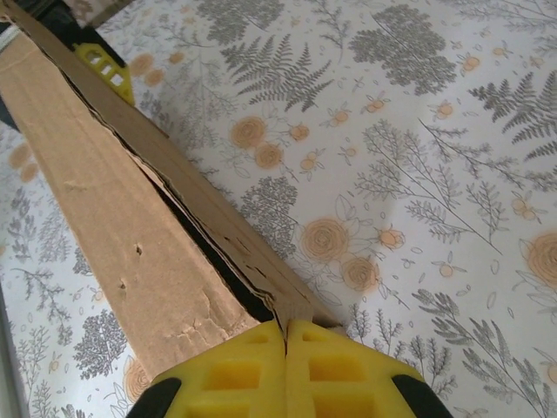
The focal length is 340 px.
(1) What distance separates the box at pixel (113, 226) from the camera?
Solution: Depth: 15.1 cm.
(2) Checking: how far is pixel (281, 377) from the box at pixel (113, 226)?
Solution: I get 11.8 cm.
(3) i need the depth for pixel (66, 208)
Solution: 16.9 cm, roughly.
(4) i need the depth for pixel (151, 87)
Solution: 43.5 cm or so.
